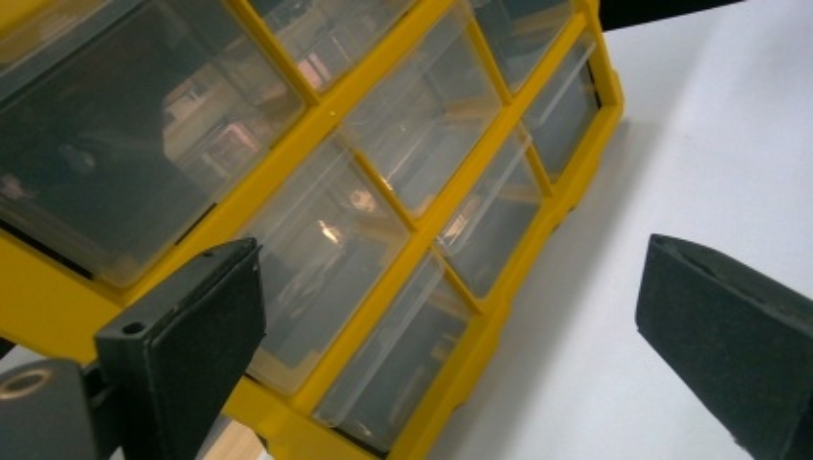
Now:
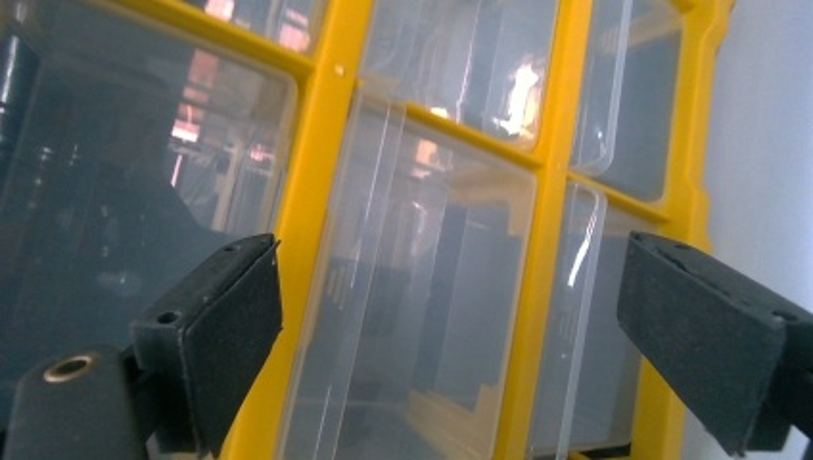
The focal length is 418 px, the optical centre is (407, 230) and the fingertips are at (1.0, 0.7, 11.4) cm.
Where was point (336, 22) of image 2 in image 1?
[344, 88]
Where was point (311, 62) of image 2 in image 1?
[319, 100]
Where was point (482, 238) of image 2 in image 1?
[360, 257]
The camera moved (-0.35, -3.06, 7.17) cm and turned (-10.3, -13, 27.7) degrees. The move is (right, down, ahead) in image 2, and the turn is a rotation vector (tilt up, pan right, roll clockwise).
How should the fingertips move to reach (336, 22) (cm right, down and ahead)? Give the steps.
Match in image 1: (344, 88)
Lens distortion: small
Corrected for the turn = (344, 88) rotated by (10.3, 13, -27.7) degrees = (355, 32)
Disparity in x = 355 - 336 = 19 px
Pixels from centre = 355 - 407 = -52 px
Depth = (focal length · move right - pixels from centre · move ahead) / disparity = (418 · (-0.35) - (-52) · 7.17) / 19 = (-146.3 - (-372.84)) / 19 = 226.54 / 19 = 11.9 cm
Right of the camera = (x - centre x) · depth / focal length = (336 - 407) · 11.9 / 418 = -2.0 cm
Down from the camera = (y - centre y) · depth / focal length = (22 - 230) · 11.9 / 418 = -5.9 cm
From the fingertips = (right, down, depth) - fingertips = (-2.0, -5.9, 11.9) - (1.0, 0.7, 11.4) = (-3.0, -6.6, 0.5) cm
Between the fingers? no
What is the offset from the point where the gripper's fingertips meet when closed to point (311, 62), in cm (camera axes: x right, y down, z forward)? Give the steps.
Match in image 1: (319, 100)
Lens distortion: small
Corrected for the turn = (319, 100) rotated by (10.3, 13, -27.7) degrees = (340, 58)
Disparity in x = 340 - 311 = 29 px
Pixels from centre = 340 - 407 = -67 px
Depth = (focal length · move right - pixels from centre · move ahead) / disparity = (418 · (-0.35) - (-67) · 7.17) / 29 = (-146.3 - (-480.39)) / 29 = 334.09 / 29 = 11.5 cm
Right of the camera = (x - centre x) · depth / focal length = (311 - 407) · 11.5 / 418 = -2.6 cm
Down from the camera = (y - centre y) · depth / focal length = (62 - 230) · 11.5 / 418 = -4.6 cm
From the fingertips = (right, down, depth) - fingertips = (-2.6, -4.6, 11.5) - (1.0, 0.7, 11.4) = (-3.6, -5.3, 0.1) cm
Between the fingers? no
